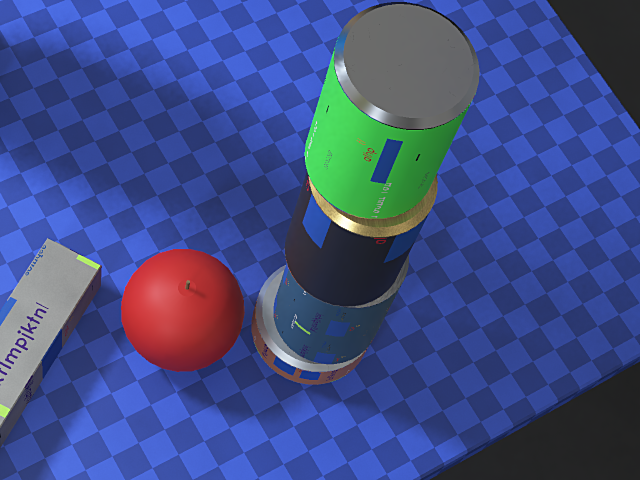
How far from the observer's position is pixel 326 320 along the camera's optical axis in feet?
3.108

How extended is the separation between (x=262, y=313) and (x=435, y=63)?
13.13 inches

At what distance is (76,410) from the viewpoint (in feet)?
3.328

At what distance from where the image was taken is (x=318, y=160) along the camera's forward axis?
79.9 centimetres

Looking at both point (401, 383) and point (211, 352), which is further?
point (401, 383)

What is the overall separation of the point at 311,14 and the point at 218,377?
315 mm

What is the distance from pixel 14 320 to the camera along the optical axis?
995 mm

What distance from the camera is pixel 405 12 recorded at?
2.461ft

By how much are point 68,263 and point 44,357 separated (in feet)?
0.228

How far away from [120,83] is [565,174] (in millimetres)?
349

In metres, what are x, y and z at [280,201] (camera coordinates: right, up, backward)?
(-0.029, 0.029, -1.105)

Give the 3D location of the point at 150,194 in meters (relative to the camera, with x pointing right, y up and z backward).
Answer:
(-0.124, 0.033, -1.092)

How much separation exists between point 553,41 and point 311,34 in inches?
7.81

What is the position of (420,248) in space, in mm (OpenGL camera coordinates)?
(75, -6, -1107)

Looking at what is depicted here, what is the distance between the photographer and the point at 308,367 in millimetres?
1018

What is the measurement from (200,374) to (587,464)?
799mm

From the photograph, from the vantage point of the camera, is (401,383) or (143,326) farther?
(401,383)

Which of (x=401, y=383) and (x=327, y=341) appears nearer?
(x=327, y=341)

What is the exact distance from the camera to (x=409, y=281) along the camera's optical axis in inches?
43.07

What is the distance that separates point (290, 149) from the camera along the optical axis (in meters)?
1.125

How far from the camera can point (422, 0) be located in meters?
1.202
